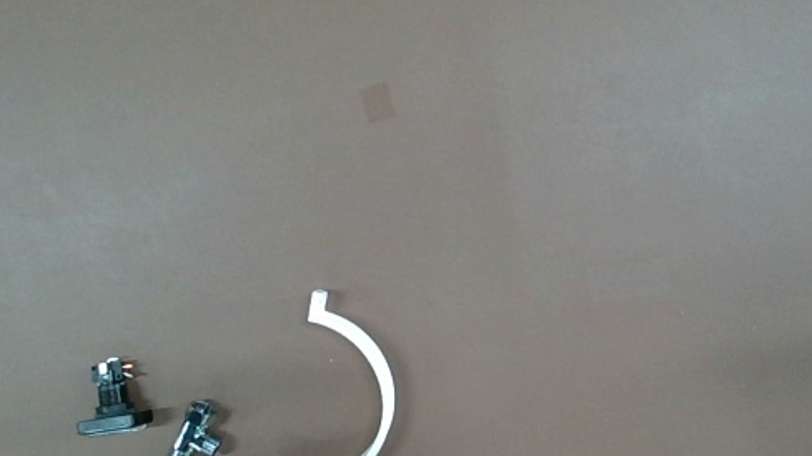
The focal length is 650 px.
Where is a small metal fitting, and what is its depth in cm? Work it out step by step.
Pixel: (193, 440)
Endpoints: (182, 429), (219, 444)
Span in pixels = sqrt((219 - 182)^2 + (444 - 429)^2) = 40 px
Physical span ≈ 3.4 cm
Distance = focal length * physical span / span in pixels = 650 * 3.4 / 40 = 55.2 cm
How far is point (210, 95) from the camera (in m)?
0.543
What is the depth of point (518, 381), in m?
0.563
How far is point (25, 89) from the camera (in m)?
0.546
